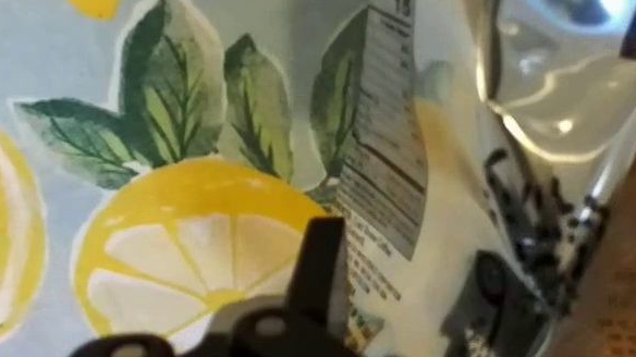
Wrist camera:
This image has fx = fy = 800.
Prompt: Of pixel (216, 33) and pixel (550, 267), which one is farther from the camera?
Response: Pixel (216, 33).

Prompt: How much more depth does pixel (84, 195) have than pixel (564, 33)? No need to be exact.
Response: Roughly 100 mm.

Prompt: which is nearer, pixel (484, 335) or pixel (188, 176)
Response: Pixel (484, 335).

